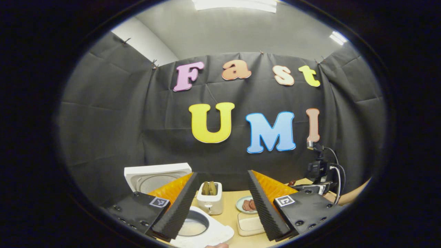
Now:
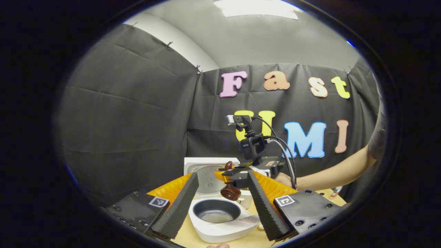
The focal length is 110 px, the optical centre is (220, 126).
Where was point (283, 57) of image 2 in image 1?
[248, 48]
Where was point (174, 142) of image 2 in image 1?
[130, 147]
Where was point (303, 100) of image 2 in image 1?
[267, 89]
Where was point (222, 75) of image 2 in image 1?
[178, 67]
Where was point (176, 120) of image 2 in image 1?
[128, 121]
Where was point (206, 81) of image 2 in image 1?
[160, 76]
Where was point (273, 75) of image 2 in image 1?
[232, 65]
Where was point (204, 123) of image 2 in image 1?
[157, 122]
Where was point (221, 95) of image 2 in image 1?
[175, 89]
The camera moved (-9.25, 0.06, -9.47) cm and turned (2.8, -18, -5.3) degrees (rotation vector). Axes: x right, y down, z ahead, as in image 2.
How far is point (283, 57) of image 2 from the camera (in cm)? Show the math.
Match in image 1: (248, 48)
Lens distortion: too large to triangulate
Depth by eye ~ 187.7 cm
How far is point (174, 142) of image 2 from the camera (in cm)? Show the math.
Match in image 1: (130, 147)
Lens distortion: too large to triangulate
Depth by eye ~ 97.0 cm
